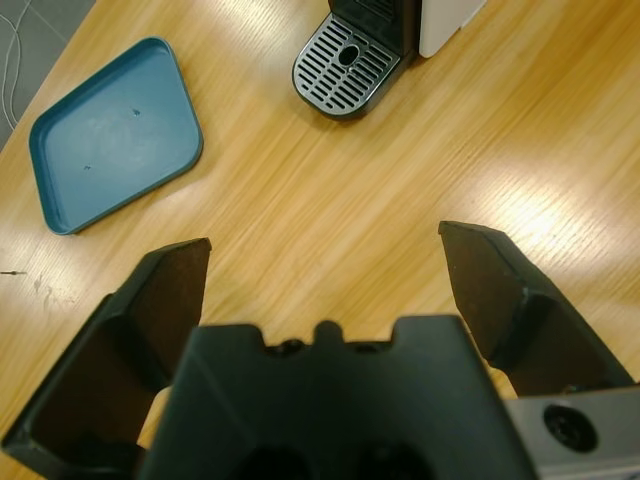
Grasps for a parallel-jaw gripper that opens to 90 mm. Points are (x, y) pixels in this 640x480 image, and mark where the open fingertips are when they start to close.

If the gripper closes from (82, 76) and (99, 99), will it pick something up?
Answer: Yes

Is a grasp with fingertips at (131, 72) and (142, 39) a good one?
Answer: Yes

